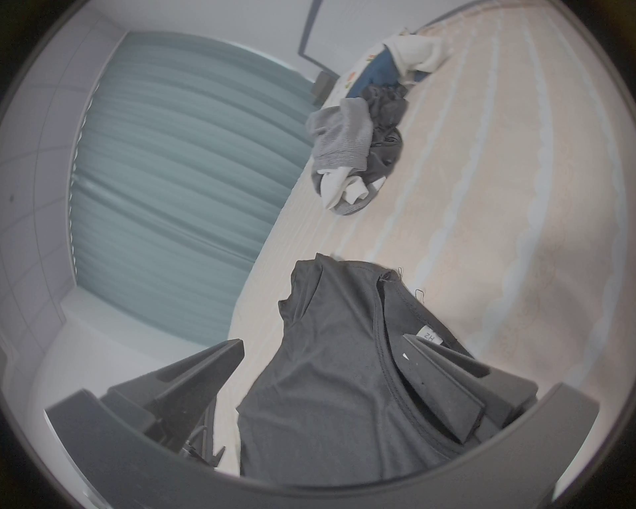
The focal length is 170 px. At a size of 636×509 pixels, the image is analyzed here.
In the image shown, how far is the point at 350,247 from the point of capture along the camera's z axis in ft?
0.883

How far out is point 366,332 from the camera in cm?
16.6

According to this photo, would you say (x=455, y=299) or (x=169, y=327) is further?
(x=169, y=327)

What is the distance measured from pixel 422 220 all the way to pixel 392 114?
25.2cm

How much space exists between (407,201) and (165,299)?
2.409 m

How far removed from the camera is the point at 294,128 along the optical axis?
1240 mm

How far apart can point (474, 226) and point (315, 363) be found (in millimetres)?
243

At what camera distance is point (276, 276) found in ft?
1.934

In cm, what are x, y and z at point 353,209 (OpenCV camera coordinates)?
(6.1, -7.7, 28.7)

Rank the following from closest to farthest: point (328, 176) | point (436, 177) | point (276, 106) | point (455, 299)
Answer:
point (455, 299), point (436, 177), point (328, 176), point (276, 106)

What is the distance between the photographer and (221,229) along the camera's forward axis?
1.434 m

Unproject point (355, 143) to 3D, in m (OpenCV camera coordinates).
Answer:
(0.053, -0.159, 0.219)

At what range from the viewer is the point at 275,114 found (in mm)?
1149

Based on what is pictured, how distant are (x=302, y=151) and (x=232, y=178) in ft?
2.055

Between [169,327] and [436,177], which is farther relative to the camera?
[169,327]

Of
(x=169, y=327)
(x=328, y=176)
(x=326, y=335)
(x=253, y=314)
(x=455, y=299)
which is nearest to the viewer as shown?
(x=455, y=299)

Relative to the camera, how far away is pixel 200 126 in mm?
1005

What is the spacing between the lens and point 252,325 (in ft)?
2.036

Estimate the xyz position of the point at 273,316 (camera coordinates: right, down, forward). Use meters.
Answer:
(-0.122, 0.171, 0.449)

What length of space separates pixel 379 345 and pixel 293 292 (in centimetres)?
24.7

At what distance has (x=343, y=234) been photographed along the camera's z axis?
30.4cm

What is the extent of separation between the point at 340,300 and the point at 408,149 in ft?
0.824

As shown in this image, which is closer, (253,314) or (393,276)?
(393,276)
